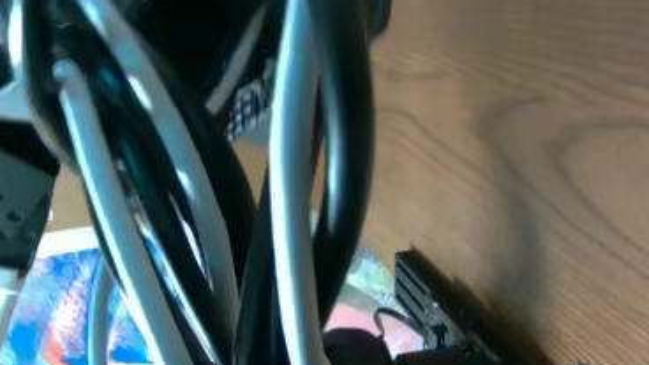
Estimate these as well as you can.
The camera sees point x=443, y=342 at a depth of 528 millimeters.
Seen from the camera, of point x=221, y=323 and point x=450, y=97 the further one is point x=450, y=97.
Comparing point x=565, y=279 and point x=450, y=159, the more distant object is point x=450, y=159.
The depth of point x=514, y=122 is 439 millimeters.
